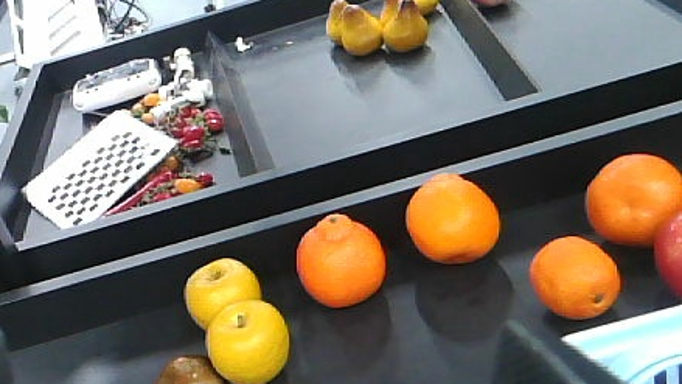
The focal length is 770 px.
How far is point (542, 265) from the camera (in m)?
0.71
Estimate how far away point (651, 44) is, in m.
1.12
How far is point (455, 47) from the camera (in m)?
1.27
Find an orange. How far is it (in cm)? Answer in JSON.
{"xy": [639, 190], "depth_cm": 73.7}
